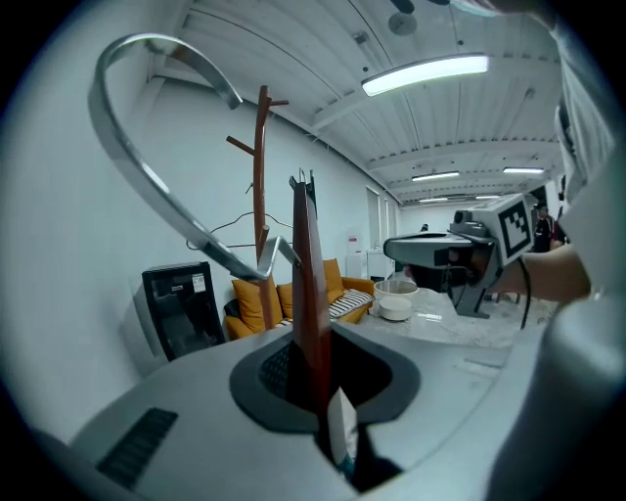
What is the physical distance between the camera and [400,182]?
419.8 centimetres

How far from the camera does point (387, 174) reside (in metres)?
3.716

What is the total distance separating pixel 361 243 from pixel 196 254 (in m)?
2.379

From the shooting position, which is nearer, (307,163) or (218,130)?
(218,130)

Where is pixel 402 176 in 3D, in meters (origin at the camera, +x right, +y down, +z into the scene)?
(2.583, -2.182, 3.757)

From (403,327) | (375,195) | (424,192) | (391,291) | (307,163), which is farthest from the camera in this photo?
(424,192)

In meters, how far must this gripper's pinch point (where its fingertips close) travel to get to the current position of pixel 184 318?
0.989

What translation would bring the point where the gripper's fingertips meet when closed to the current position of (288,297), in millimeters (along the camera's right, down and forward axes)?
(-287, 438, 1353)

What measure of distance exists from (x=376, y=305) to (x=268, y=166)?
2.286m

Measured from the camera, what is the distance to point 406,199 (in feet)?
16.986

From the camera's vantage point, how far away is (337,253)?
2451 mm

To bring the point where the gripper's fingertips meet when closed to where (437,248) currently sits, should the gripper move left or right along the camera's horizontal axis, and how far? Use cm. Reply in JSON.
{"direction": "right", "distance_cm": 13.2}

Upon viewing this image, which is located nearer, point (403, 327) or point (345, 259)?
point (403, 327)

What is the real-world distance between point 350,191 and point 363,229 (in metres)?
0.914

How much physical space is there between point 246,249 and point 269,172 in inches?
34.57

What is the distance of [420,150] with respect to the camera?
234.9 centimetres

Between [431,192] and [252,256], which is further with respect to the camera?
[431,192]

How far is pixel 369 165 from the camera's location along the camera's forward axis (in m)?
3.130

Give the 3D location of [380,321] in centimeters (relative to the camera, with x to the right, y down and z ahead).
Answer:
(86.6, 95.8, 178.0)

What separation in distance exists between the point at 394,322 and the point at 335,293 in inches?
35.61

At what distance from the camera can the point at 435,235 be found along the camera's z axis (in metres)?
0.186

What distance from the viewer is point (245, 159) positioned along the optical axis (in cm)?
129.4

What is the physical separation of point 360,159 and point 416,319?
317.8 centimetres

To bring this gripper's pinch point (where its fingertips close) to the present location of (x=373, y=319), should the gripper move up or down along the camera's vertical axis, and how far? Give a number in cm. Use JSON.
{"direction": "down", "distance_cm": 89.9}

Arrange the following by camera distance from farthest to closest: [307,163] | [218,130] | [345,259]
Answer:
[345,259] → [307,163] → [218,130]

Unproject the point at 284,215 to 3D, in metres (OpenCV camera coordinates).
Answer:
(-0.359, -0.397, 1.661)

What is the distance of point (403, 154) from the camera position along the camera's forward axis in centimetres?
259.1
